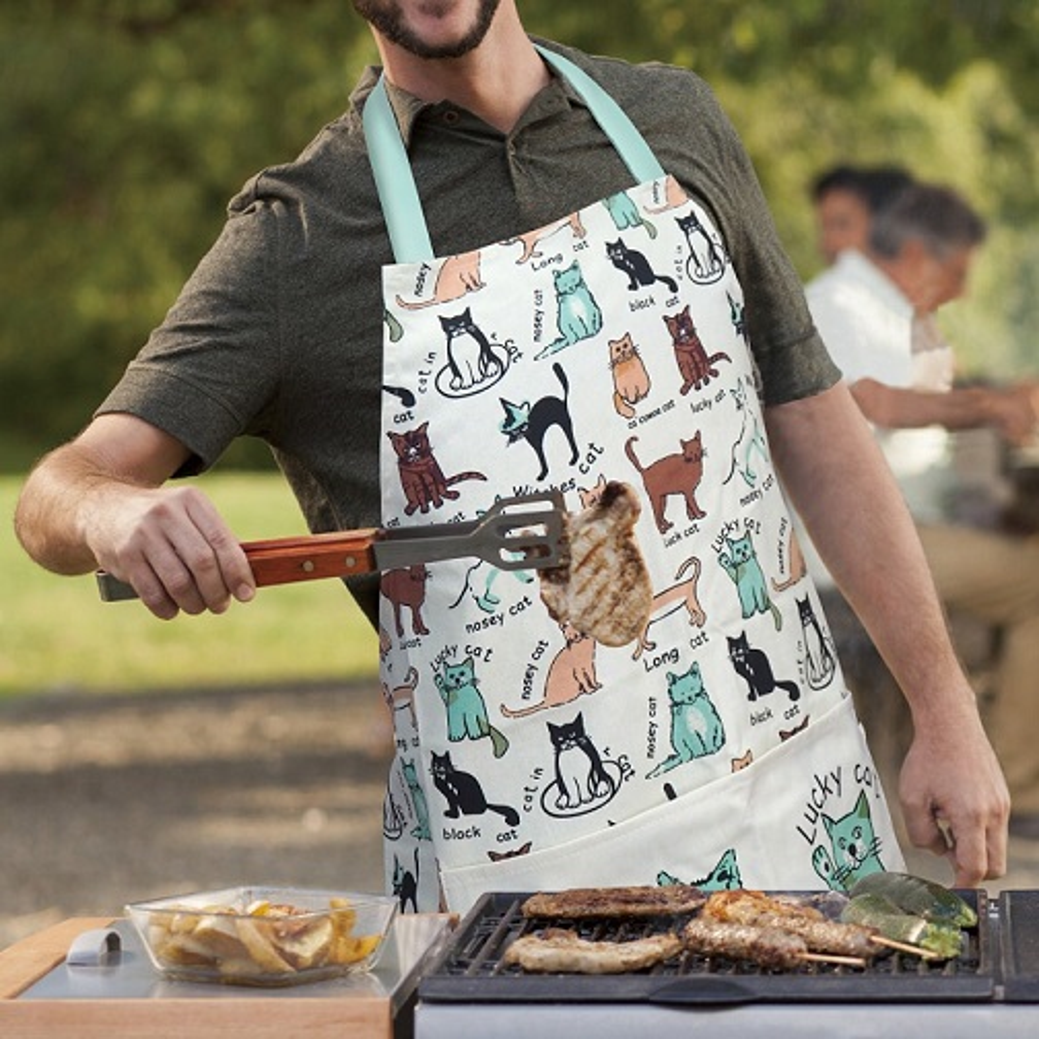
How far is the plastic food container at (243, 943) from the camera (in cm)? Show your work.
Opposite edges: (125, 912), (395, 912)
Actual span ~ 23.4 cm
Apparent span = 395 - 125 = 270 px
Focal length ~ 2430 px
Distance = focal length * actual span / apparent span = 2430 * 23.4 / 270 = 210.6 cm
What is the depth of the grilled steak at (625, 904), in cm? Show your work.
Opposite edges: (521, 906), (707, 899)
Actual span ~ 17.2 cm
Apparent span = sqrt((707 - 521)**2 + (906 - 899)**2) = 186 px
Distance = focal length * actual span / apparent span = 2430 * 17.2 / 186 = 224.7 cm
